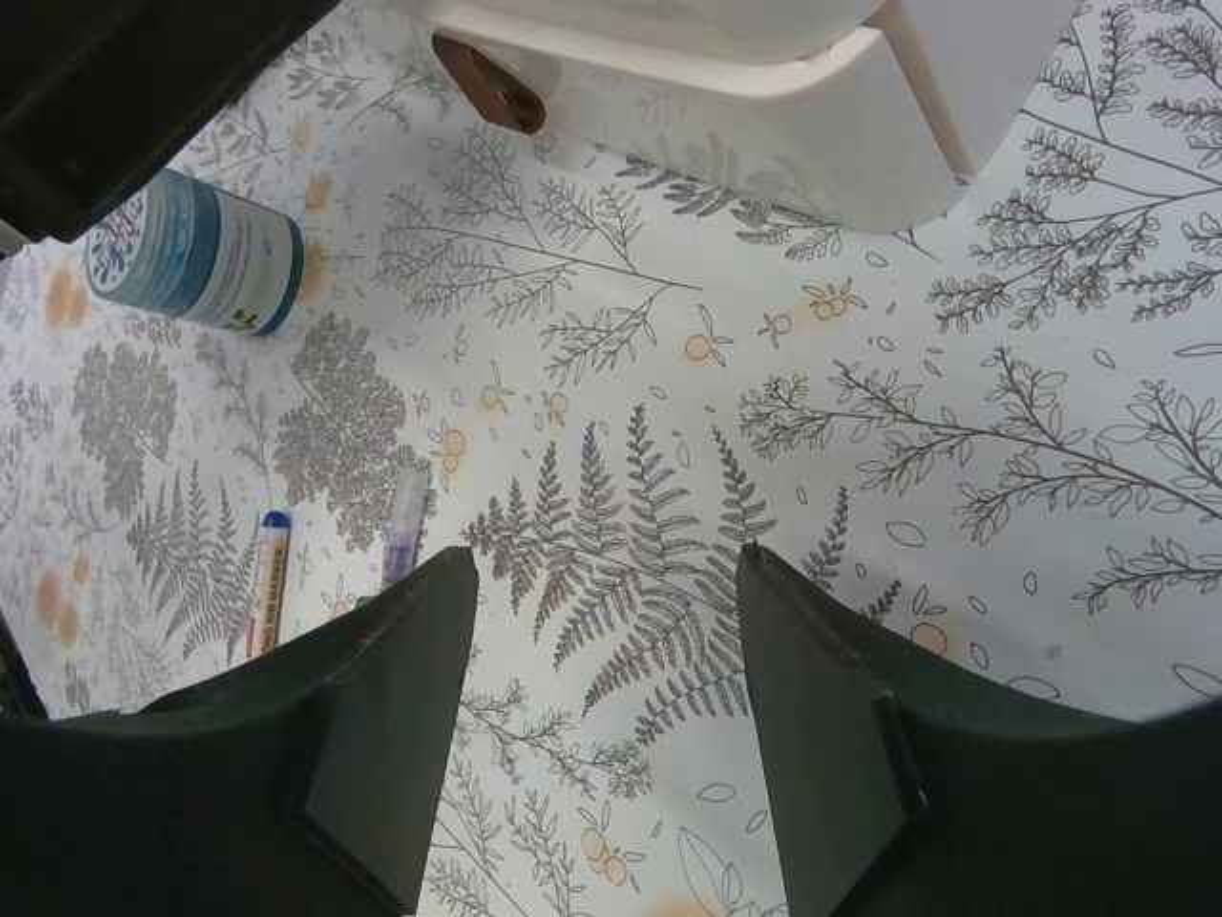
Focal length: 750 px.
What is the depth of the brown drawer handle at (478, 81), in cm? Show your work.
Real size: about 3.9 cm
Edges: (434, 47), (539, 129)
Size in the image = sqrt((539 - 434)^2 + (129 - 47)^2) = 133 px
Depth = focal length * real size / size in the image = 750 * 3.9 / 133 = 22.0 cm
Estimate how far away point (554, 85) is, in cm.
21.1
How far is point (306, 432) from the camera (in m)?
0.347
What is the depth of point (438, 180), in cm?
31.0
